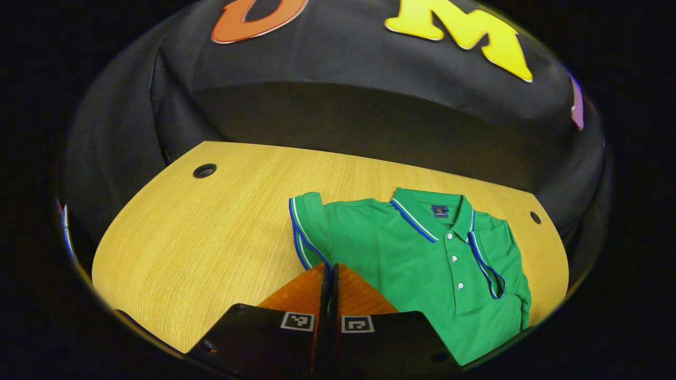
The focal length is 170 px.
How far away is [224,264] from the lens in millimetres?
158

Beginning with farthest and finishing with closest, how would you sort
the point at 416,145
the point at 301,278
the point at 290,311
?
the point at 416,145 > the point at 301,278 > the point at 290,311

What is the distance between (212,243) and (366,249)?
0.204 meters

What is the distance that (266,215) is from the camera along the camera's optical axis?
8.99 inches

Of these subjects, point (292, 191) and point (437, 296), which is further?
point (292, 191)

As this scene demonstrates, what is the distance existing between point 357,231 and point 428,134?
265 mm

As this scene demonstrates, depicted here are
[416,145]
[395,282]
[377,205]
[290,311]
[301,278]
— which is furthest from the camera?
[416,145]

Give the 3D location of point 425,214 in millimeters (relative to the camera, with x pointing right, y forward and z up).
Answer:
(127, 219, -36)

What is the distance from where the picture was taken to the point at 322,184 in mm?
292

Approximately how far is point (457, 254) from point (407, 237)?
0.081m

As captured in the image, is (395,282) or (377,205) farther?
(377,205)

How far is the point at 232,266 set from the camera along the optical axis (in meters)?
0.159

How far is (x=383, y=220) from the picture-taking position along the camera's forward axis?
0.211 metres

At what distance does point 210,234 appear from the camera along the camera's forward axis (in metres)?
0.185

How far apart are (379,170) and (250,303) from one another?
339 millimetres

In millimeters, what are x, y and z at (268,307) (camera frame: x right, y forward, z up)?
(-35, 61, -67)

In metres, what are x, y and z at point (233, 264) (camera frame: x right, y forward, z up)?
(-0.127, 0.162, -0.101)

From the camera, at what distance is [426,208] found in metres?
0.240

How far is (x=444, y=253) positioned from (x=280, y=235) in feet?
0.711

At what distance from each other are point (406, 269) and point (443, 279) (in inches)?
2.11

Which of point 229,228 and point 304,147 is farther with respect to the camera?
point 304,147

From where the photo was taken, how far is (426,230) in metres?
0.197

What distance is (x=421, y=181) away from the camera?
0.999ft
